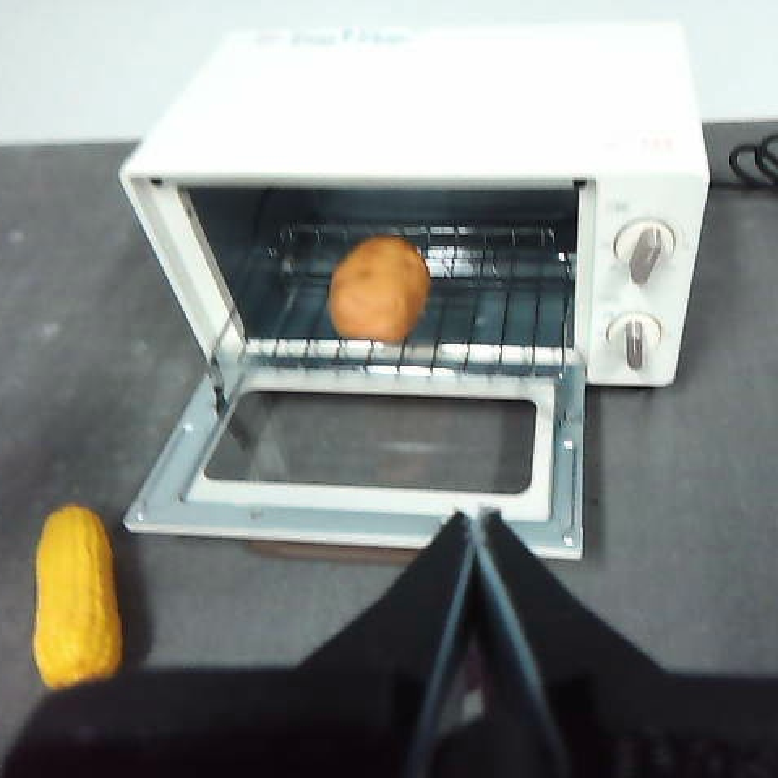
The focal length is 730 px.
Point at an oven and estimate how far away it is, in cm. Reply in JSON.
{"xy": [469, 98], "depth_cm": 49.2}
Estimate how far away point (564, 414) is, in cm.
52.7
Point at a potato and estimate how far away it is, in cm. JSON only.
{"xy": [380, 287], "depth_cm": 48.9}
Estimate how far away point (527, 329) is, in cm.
59.3
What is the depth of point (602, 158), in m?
0.429
